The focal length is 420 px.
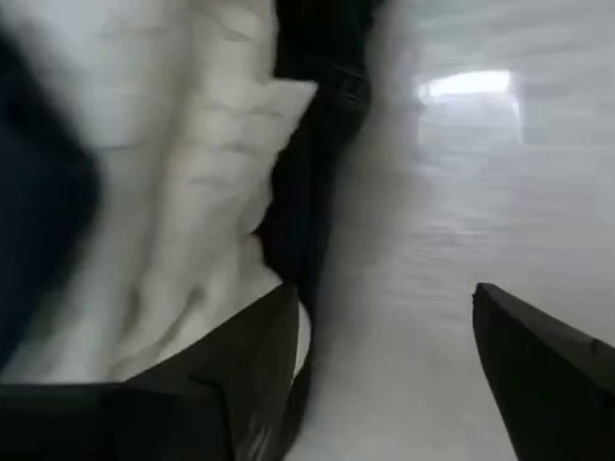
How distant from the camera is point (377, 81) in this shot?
0.174 metres

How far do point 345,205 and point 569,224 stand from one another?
0.089m

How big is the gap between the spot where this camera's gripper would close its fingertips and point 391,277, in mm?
67

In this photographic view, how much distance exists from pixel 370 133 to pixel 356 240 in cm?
4.6

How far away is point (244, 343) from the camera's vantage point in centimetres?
7.2

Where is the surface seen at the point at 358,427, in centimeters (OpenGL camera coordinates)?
(2.3, -8.9, -18.5)

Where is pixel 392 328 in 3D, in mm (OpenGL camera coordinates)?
(36, -42, -174)

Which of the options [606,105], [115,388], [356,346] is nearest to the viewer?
[115,388]

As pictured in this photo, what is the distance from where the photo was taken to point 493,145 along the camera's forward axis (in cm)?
14.5

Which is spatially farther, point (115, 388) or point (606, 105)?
point (606, 105)

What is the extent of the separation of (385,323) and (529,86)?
0.107 meters

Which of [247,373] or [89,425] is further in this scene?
[247,373]

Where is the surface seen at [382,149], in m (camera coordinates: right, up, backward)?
(0.032, 0.034, -0.173)

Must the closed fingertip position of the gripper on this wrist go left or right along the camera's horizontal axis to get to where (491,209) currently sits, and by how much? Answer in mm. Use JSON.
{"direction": "right", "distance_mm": 47}

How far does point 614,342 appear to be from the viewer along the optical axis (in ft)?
0.425

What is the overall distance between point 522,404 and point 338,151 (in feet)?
0.416

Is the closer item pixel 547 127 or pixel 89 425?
pixel 89 425

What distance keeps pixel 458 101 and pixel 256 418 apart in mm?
131

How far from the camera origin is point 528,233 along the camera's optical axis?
14.1 centimetres

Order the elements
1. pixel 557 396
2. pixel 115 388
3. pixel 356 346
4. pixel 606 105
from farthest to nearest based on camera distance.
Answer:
pixel 356 346, pixel 606 105, pixel 557 396, pixel 115 388

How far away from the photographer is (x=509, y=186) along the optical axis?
0.469 feet

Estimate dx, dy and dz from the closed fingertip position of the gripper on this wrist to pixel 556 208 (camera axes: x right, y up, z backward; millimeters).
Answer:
(65, 27, -28)

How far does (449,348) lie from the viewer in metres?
0.161

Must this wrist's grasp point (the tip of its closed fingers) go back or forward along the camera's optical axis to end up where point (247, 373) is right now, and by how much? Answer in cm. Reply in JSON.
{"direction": "back", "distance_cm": 3.9}

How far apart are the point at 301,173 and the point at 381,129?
0.125ft

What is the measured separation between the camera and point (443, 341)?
162mm

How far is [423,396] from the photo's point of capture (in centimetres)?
16.8
